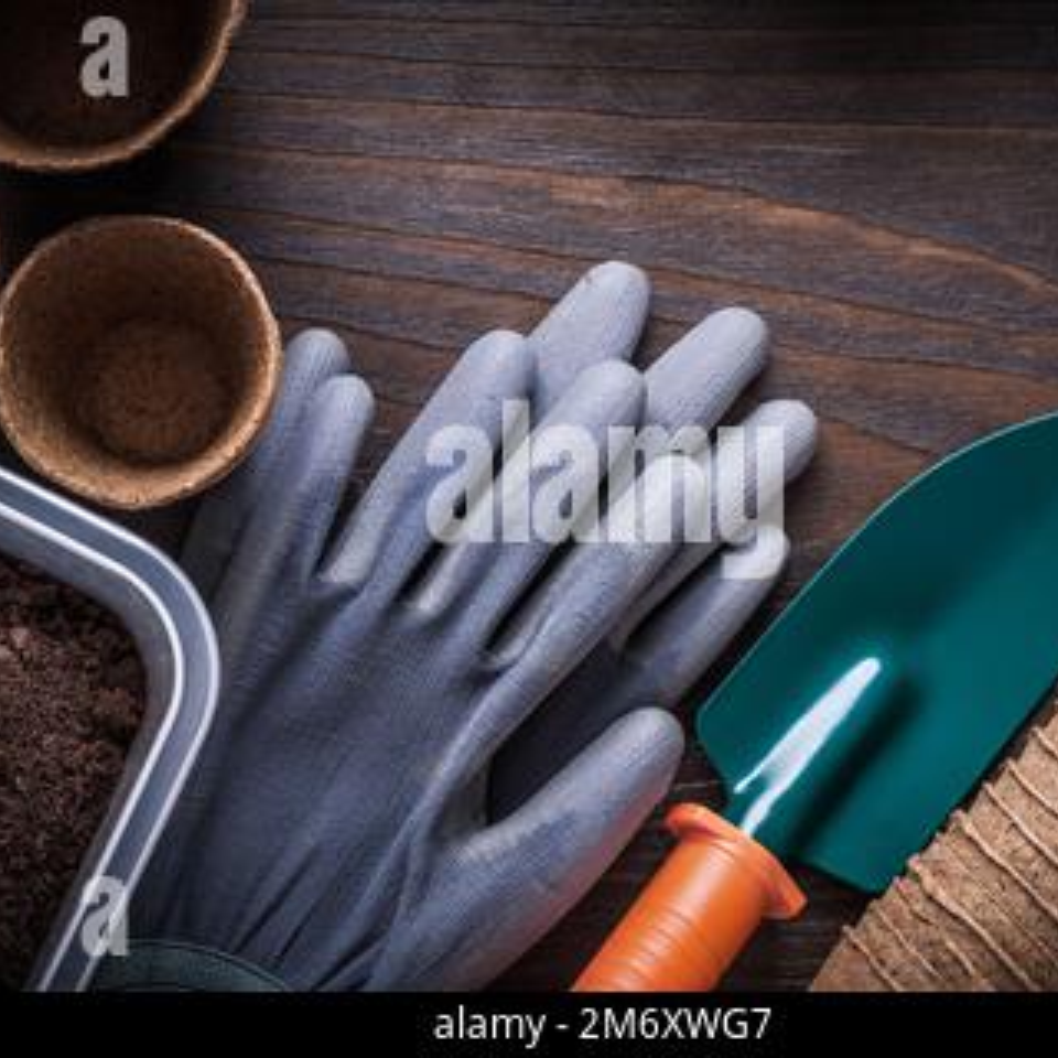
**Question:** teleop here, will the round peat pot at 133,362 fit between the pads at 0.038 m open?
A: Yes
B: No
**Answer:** B

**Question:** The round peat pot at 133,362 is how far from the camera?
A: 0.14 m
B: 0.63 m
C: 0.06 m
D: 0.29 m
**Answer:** B

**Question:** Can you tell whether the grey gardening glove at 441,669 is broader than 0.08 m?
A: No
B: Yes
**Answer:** B

